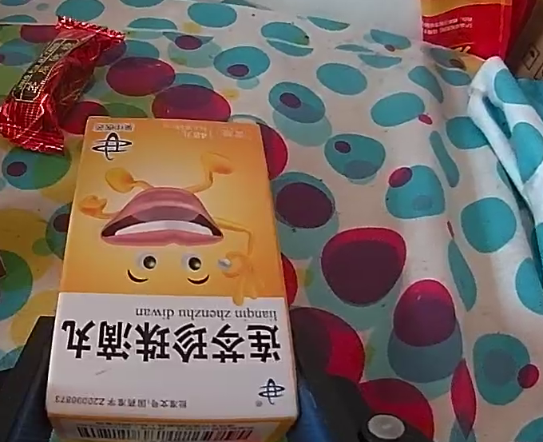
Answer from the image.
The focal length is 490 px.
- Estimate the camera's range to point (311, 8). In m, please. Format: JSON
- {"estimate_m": 0.255}
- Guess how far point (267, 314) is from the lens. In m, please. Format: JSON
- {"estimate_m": 0.104}
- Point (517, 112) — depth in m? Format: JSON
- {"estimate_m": 0.187}
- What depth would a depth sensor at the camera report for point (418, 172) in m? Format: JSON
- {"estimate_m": 0.173}
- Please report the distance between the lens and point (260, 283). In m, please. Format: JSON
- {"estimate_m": 0.109}
